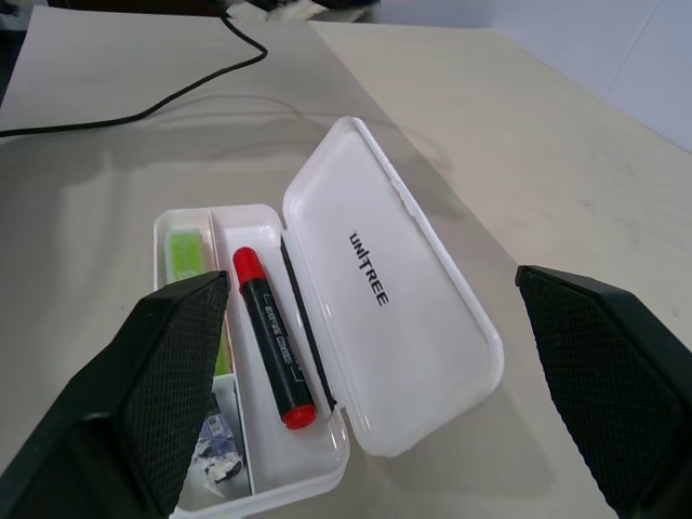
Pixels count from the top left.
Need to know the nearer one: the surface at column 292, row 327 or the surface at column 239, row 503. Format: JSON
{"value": "surface at column 239, row 503"}
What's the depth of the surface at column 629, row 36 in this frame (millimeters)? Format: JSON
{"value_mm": 634}
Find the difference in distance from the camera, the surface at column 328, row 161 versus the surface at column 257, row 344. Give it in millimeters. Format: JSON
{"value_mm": 47}
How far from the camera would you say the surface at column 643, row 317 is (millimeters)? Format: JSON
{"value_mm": 69}
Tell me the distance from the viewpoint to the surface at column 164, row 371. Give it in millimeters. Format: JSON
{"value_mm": 66}
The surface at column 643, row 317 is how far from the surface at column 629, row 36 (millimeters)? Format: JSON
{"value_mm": 765}
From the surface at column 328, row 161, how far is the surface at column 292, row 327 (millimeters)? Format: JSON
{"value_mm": 113}
